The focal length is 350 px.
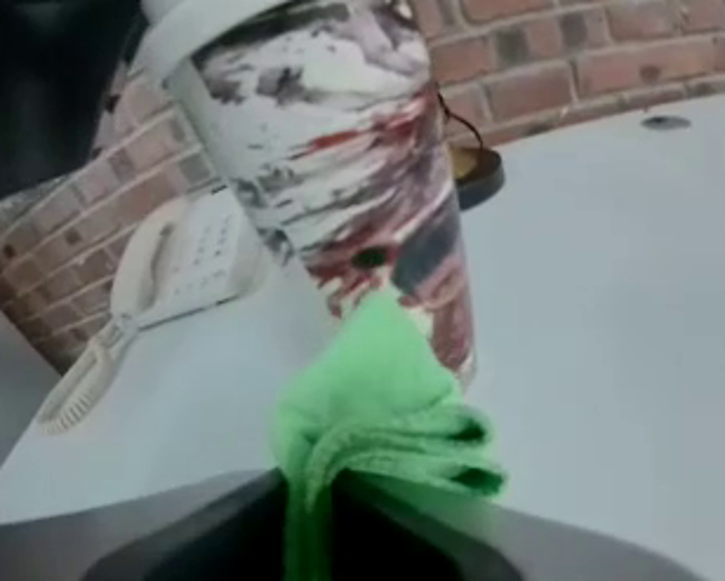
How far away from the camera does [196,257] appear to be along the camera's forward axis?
354mm

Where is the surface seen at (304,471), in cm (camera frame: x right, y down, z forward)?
(-1.7, 5.5, 9.9)

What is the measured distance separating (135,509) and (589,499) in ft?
0.49

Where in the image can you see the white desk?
[690,328]

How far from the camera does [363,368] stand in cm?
11.3

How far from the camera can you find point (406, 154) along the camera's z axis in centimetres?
9.5

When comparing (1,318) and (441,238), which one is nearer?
(441,238)

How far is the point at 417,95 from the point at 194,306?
30.2cm

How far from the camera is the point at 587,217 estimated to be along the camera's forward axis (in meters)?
0.25

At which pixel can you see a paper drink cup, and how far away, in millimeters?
(337, 139), 86 millimeters

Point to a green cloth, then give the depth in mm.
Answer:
[373, 379], 113 mm

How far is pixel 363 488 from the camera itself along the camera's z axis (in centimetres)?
8.8

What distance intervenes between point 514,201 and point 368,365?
254 millimetres

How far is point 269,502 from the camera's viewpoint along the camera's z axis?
86 mm

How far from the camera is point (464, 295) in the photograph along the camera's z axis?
0.14 metres

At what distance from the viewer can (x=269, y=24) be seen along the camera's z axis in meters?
0.07

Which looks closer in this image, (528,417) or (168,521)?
(168,521)

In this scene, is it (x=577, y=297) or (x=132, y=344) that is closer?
(x=577, y=297)

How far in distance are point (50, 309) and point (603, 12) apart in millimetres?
1065

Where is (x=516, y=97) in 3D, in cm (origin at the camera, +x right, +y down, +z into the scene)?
(19.6, -23.8, 40.0)
